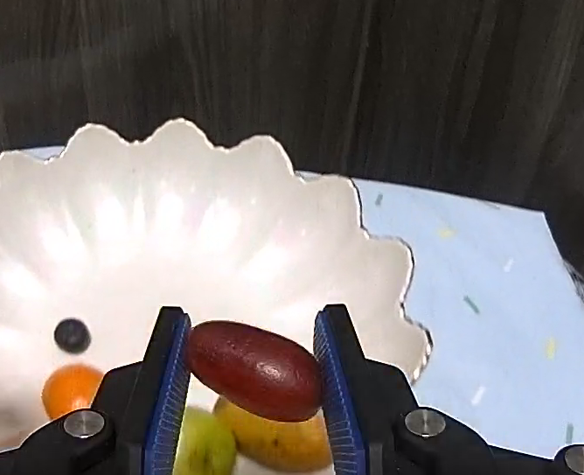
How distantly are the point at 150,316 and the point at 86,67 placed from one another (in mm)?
270

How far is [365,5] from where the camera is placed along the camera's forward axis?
22.39 inches

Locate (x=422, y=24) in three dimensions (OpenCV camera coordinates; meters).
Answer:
(0.138, -0.216, 0.514)

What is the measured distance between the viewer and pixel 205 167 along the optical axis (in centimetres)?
35.2

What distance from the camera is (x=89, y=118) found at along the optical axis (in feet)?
1.613

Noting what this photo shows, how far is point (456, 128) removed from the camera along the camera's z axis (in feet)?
1.707

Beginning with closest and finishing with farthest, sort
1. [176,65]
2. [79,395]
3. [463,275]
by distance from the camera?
1. [79,395]
2. [463,275]
3. [176,65]

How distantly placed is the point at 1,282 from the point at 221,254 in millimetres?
143

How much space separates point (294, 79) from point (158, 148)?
0.922 feet

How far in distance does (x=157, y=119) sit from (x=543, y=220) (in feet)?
1.255

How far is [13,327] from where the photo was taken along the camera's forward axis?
0.286 meters

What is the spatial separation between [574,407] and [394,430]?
270 mm

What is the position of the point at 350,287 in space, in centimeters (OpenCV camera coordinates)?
(3.3, 2.9, 30.7)

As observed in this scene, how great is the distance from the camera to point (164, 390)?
8.9cm

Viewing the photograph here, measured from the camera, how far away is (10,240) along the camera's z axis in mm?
304

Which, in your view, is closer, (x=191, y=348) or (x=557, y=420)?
(x=191, y=348)

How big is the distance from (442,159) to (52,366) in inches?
17.10

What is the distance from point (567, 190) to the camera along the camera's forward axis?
0.422 meters

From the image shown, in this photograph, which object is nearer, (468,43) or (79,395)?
(79,395)

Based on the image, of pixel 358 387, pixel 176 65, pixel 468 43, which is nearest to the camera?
pixel 358 387

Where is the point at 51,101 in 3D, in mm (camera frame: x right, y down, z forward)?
(-226, -124, 459)

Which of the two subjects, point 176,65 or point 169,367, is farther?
point 176,65

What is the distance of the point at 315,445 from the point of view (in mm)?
219
